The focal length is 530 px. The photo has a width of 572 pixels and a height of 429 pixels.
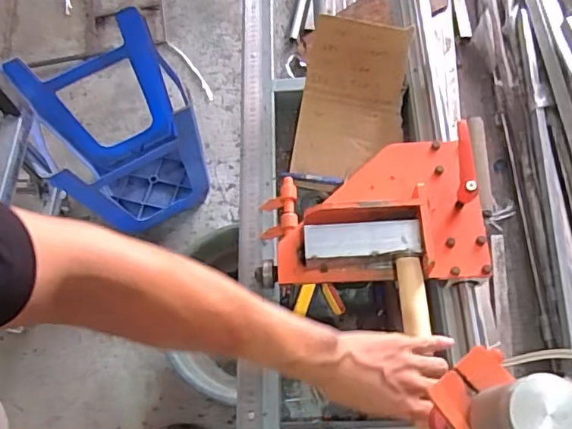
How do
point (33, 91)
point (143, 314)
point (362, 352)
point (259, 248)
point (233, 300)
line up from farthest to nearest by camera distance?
point (33, 91)
point (259, 248)
point (362, 352)
point (233, 300)
point (143, 314)

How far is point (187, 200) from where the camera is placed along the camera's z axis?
1464mm

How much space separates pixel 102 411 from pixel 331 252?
955 mm

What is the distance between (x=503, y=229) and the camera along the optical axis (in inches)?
54.20

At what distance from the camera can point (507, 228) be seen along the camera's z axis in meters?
1.377

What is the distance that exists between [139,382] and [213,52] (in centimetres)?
101.9

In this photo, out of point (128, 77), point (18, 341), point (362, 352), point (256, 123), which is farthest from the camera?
point (128, 77)

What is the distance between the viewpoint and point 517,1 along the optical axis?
1616 millimetres

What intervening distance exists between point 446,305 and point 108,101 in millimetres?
1294

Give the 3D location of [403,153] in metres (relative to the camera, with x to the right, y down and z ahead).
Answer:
(0.147, -0.077, 0.665)

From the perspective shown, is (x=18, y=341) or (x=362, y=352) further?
(x=18, y=341)

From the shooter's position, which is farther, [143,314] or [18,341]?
[18,341]

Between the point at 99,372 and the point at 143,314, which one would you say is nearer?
the point at 143,314

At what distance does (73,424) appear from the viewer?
4.167 ft

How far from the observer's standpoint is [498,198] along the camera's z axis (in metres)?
1.416

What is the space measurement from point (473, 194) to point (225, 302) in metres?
0.324

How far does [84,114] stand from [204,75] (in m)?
0.386

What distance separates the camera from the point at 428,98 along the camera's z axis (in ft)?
2.628

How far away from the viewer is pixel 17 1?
1837 millimetres

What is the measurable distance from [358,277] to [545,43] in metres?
1.265

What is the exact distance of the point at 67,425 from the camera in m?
1.275

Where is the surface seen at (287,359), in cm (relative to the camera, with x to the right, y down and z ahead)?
(0.1, 12.5, 45.5)

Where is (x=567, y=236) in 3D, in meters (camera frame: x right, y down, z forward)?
(0.694, 0.055, 1.310)
